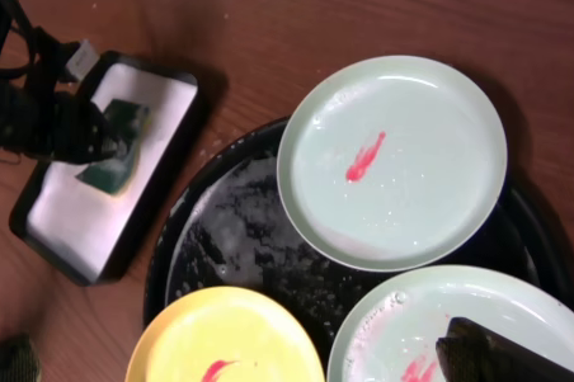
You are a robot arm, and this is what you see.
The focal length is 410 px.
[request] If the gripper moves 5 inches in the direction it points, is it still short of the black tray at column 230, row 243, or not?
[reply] Yep
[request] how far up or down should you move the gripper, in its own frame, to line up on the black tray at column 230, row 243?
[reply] Down: 5.4 inches
